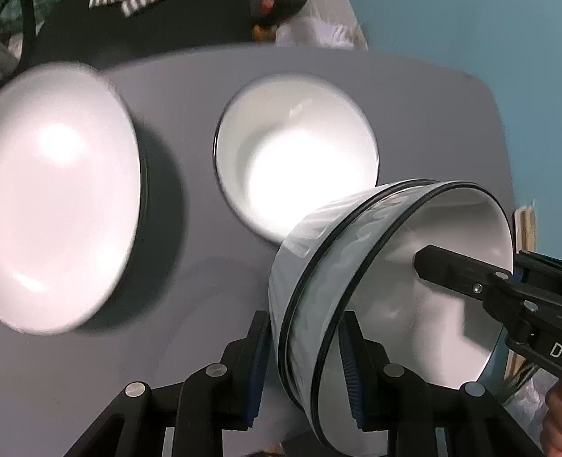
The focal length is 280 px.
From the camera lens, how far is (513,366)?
0.357 m

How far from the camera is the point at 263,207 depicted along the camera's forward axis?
207mm

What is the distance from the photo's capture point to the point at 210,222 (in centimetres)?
19.6

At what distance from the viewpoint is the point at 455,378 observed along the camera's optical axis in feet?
0.419

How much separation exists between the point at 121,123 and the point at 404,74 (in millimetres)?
287

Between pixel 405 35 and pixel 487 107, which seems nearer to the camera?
pixel 487 107

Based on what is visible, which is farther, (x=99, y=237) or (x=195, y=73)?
(x=195, y=73)

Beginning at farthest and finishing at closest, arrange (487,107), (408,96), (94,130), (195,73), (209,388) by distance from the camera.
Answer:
(487,107), (408,96), (195,73), (94,130), (209,388)

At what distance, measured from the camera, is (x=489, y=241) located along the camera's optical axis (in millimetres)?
121

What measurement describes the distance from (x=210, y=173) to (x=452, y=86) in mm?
337

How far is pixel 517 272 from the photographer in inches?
4.93

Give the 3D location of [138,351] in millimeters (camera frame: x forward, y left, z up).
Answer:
(176, 113, -93)

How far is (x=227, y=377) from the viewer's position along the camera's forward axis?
0.227 ft

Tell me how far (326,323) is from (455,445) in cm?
5.4

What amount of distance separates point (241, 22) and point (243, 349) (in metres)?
0.532

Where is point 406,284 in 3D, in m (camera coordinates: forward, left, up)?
(0.152, -0.077, -0.033)

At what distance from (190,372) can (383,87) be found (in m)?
0.323

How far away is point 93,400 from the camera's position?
159 mm

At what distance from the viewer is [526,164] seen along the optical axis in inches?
11.89

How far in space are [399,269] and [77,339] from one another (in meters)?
0.243

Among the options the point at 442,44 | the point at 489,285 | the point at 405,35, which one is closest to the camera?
the point at 489,285

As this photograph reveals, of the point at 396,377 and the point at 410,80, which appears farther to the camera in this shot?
the point at 410,80

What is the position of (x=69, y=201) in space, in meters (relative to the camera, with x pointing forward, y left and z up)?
(0.157, 0.157, 0.022)
